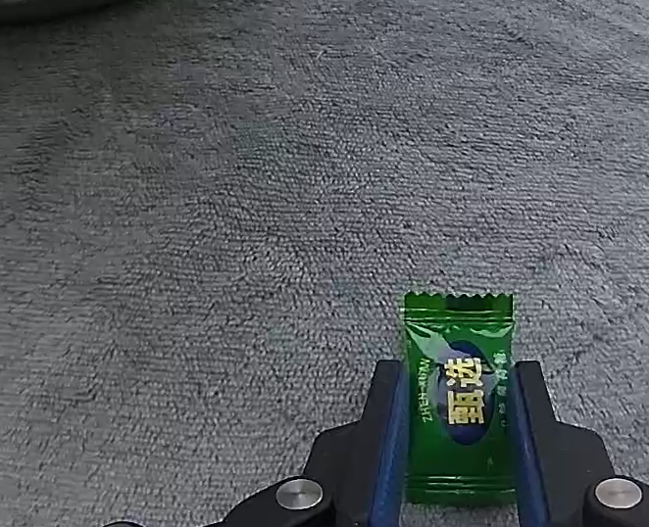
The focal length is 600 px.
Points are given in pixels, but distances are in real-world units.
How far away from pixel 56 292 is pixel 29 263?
0.040 ft

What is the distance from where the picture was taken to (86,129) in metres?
0.160

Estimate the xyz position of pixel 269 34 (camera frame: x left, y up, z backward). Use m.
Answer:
(0.019, 0.069, -0.175)

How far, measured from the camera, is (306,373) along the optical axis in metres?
0.132

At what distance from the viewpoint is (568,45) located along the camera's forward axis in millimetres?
176

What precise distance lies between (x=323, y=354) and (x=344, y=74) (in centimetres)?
8.2

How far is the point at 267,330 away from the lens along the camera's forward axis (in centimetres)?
13.6

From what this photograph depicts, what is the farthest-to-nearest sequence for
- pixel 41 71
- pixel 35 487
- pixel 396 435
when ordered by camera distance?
pixel 41 71 → pixel 35 487 → pixel 396 435

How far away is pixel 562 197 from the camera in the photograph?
0.151 meters

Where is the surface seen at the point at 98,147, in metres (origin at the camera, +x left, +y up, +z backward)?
(0.064, 0.031, -0.157)

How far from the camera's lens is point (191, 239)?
0.146 meters

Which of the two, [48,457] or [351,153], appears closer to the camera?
[48,457]

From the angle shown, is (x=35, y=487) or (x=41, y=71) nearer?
(x=35, y=487)

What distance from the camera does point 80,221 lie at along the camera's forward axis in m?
0.148

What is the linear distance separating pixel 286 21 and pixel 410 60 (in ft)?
0.136

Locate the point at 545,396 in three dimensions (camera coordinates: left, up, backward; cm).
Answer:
(-3.9, -2.5, -10.2)

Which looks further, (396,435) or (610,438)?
(610,438)

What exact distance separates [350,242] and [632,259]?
0.243 feet

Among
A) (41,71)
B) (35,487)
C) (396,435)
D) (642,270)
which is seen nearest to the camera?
(396,435)

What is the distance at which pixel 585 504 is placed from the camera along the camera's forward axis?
0.073 m

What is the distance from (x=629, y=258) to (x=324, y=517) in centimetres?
10.9

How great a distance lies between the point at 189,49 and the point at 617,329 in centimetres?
14.5

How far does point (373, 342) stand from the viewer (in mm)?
135
